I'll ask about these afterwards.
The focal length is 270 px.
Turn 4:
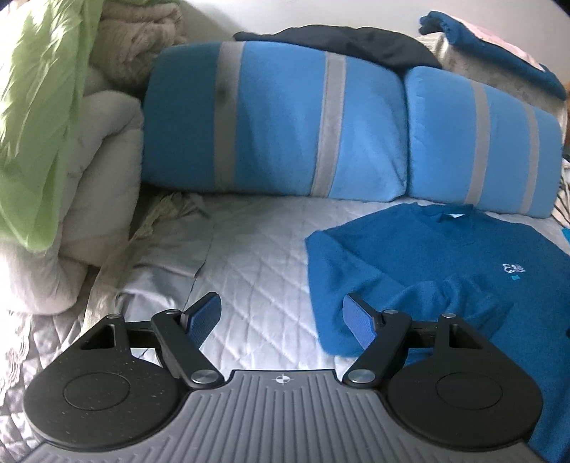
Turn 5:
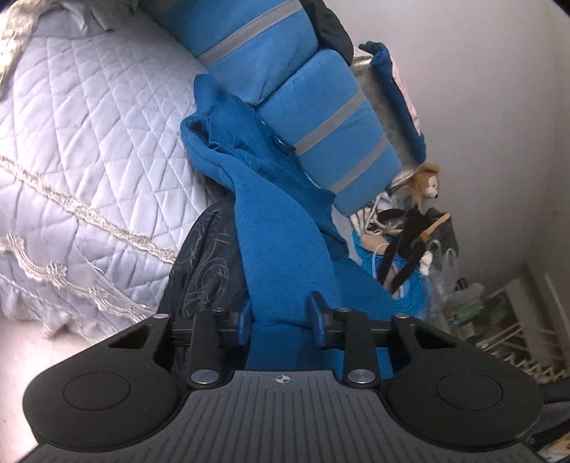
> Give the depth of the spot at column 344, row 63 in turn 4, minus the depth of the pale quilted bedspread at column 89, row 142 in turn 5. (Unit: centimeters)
25.1 cm
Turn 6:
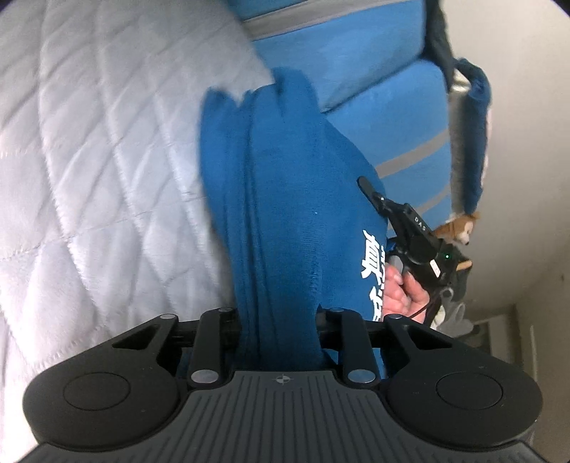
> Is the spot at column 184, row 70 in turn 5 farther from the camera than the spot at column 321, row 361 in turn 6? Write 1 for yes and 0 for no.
1
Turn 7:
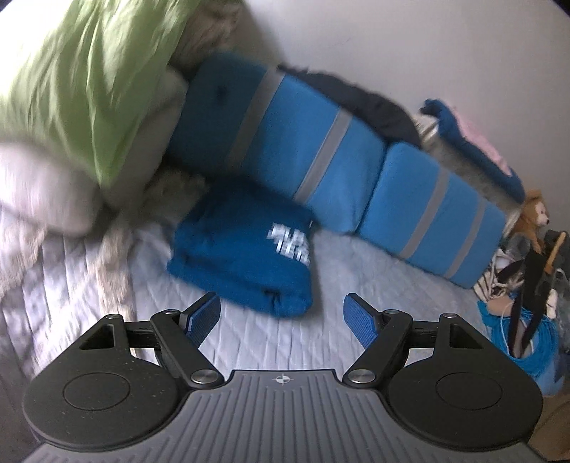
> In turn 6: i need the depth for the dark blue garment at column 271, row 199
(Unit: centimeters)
13.0 cm
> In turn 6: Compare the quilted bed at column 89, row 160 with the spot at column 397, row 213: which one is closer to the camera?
the quilted bed at column 89, row 160
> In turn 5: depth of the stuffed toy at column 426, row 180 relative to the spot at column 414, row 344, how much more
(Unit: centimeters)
114.2 cm
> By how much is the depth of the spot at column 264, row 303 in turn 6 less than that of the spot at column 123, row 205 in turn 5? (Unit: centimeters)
8.9 cm
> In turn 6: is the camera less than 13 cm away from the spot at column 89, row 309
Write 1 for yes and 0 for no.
1
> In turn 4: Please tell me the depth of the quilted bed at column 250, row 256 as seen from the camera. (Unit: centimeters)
40.4 cm
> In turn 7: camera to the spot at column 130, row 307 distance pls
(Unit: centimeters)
30.9 cm
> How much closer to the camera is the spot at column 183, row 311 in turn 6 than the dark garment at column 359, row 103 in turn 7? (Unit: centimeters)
47.8 cm
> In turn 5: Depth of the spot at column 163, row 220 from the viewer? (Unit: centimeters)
23.3 cm
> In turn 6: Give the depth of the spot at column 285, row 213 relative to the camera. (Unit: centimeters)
12.5 cm
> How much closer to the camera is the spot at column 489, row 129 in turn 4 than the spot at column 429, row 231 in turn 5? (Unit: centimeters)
87.8 cm
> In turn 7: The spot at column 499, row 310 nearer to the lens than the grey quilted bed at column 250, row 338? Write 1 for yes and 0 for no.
0
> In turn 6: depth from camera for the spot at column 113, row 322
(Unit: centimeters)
9.9 cm
